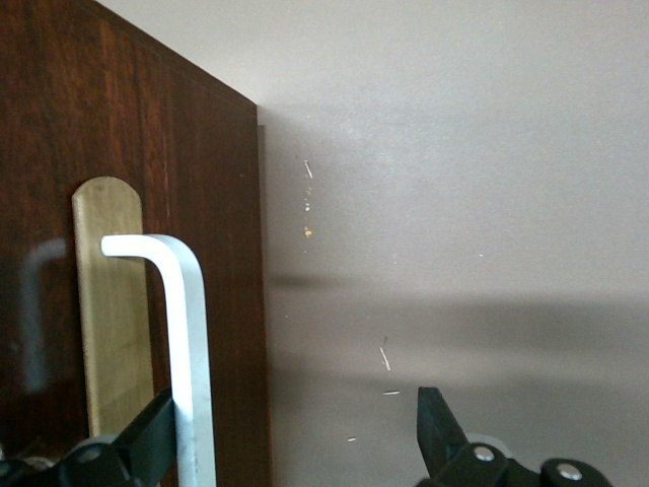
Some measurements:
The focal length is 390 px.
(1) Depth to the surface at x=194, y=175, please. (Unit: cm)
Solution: Somewhere near 19.5 cm.
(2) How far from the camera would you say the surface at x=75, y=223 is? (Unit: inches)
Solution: Somewhere near 5.1 in.
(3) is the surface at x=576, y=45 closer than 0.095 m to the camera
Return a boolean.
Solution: False
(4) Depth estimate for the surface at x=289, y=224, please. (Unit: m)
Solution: Roughly 0.287 m from the viewpoint.
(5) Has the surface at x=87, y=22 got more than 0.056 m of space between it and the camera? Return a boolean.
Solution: True
